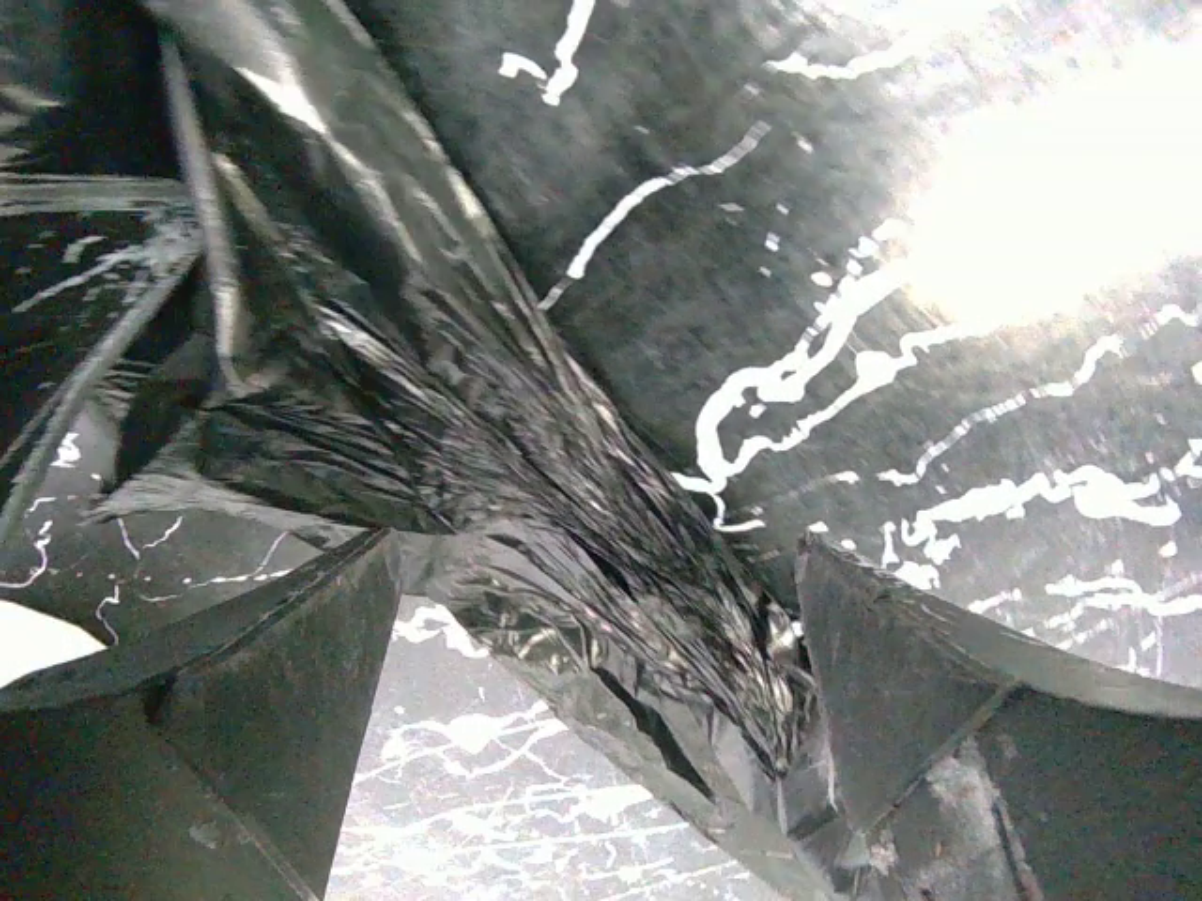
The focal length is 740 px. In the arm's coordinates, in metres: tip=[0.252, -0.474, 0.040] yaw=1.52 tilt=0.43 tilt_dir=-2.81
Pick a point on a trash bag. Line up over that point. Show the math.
Trash bag: pixel (369, 389)
Spot straight below the gripper: (603, 523)
Gap right in the picture ≈ -0.047 m
Gap up in the picture ≈ 0.031 m
Picture right, in the arm's axes = (cos(yaw), sin(yaw)) = (cos(1.52), sin(1.52)) = (0.051, 0.999)
Picture up, in the arm's axes = (-sin(yaw), cos(yaw)) = (-0.999, 0.051)
Move = gap right · picture right + gap up · picture up = -0.047 · (0.051, 0.999) + 0.031 · (-0.999, 0.051) = (-0.033, -0.045) m
Target = tip + move = (0.252, -0.474) + (-0.033, -0.045) = (0.219, -0.519) m
Distance to move = √((-0.033)² + (-0.045)²) = 0.056 m
Lined up already (within 0.02 m)? 0.056 ≥ 0.02, so no
